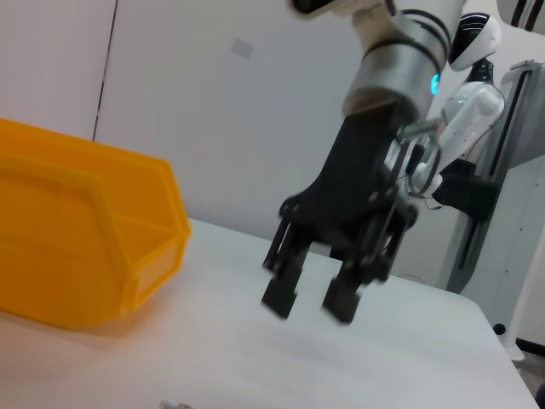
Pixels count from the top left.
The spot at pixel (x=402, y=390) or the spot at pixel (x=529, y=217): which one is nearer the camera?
Between the spot at pixel (x=402, y=390) and the spot at pixel (x=529, y=217), the one more in the foreground is the spot at pixel (x=402, y=390).
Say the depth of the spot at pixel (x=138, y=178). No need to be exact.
The depth of the spot at pixel (x=138, y=178) is 472mm.
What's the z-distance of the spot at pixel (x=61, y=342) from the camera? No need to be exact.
The camera's distance to the spot at pixel (x=61, y=342) comes out to 365mm.
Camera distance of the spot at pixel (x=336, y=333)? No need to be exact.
Looking through the camera, the spot at pixel (x=336, y=333) is about 489mm away.
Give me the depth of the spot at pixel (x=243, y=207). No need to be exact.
The camera sees the spot at pixel (x=243, y=207) at a depth of 800mm.
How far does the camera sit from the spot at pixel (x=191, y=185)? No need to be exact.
Relative to the camera, the spot at pixel (x=191, y=185) sits at a depth of 805mm.
